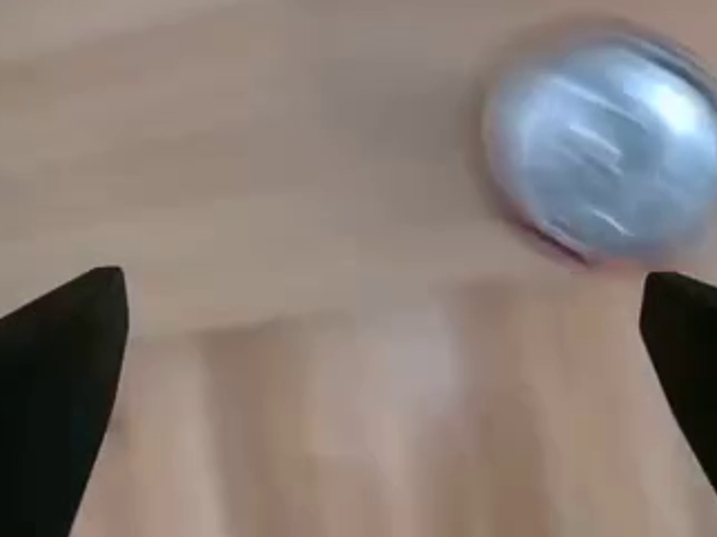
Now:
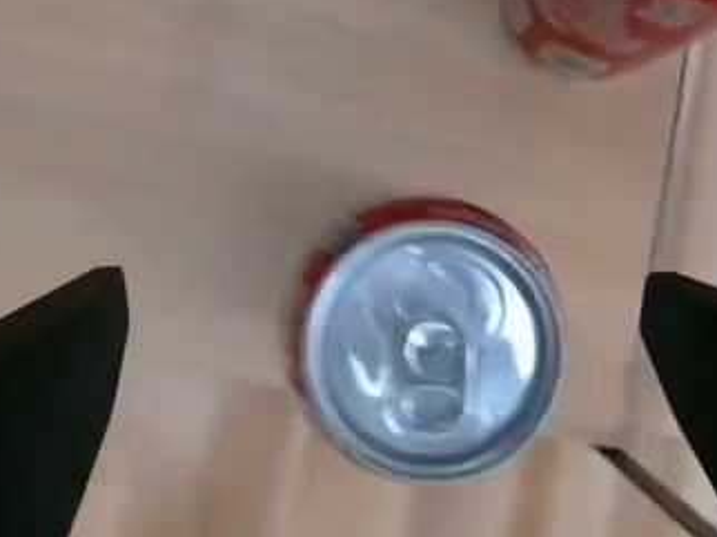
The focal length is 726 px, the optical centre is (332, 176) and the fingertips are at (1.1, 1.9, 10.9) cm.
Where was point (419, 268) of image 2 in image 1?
[587, 102]
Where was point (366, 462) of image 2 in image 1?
[616, 260]
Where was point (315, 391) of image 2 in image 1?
[550, 230]
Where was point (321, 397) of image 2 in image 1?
[558, 232]
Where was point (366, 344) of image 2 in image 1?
[573, 176]
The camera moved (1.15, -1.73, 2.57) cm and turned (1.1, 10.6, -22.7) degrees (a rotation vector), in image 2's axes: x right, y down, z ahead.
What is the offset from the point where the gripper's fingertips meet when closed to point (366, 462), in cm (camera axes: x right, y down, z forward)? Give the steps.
In image 1: (616, 260)
Lens distortion: small
With the camera's turn undone = (616, 260) rotated by (-1.1, -10.6, 22.7) degrees = (420, 343)
Shift in y = 343 − 462 = -119 px
Pixels from centre = 343 − 176 = 167 px
Depth = (focal length × move down − pixels from centre × move ahead) ÷ shift = (726 × (-1.73) − 167 × 2.57) ÷ (-119) = (-1255.98 − 429.19) ÷ (-119) = -1685.17 ÷ (-119) = 14.2 cm
Right of the camera = (x − centre x) × depth ÷ focal length = (366 − 332) × 14.2 ÷ 726 = 0.7 cm
Down from the camera = (y − centre y) × depth ÷ focal length = (462 − 176) × 14.2 ÷ 726 = 5.6 cm
Offset = (right, down, depth) − fingertips = (0.7, 5.6, 14.2) − (1.1, 1.9, 10.9) = (-0.4, 3.7, 3.3) cm
Is that point where the fingertips would close? no
